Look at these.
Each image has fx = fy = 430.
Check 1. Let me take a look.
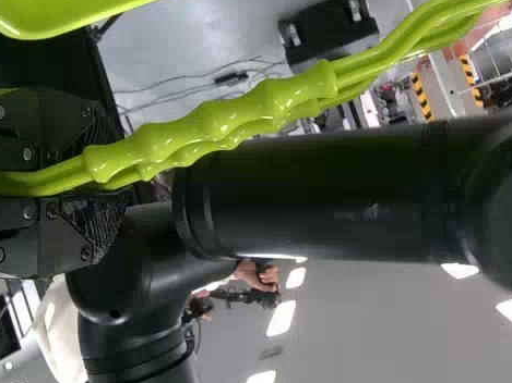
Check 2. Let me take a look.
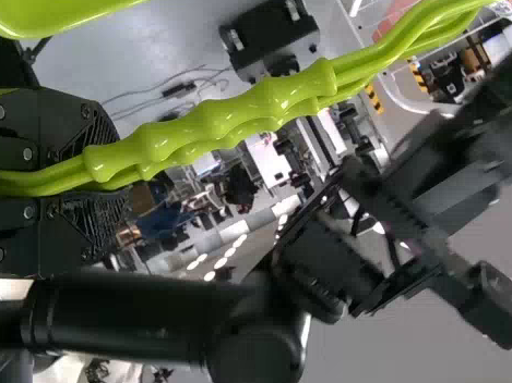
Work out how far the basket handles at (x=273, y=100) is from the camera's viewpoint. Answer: ~0.152 m
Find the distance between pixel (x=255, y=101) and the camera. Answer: ~0.152 m
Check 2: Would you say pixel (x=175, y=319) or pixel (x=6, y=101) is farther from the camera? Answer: Pixel (x=175, y=319)
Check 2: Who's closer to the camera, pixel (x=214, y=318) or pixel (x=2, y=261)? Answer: Pixel (x=2, y=261)
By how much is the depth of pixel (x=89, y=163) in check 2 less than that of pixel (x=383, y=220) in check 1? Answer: 0.049 m
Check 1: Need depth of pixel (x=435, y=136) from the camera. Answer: ~0.199 m
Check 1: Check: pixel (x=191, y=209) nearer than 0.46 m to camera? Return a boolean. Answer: True
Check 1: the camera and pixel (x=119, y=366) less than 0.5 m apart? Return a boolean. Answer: True
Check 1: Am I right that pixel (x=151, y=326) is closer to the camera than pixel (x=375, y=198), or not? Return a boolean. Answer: False
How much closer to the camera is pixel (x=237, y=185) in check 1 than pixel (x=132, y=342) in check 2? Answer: 0.108 m
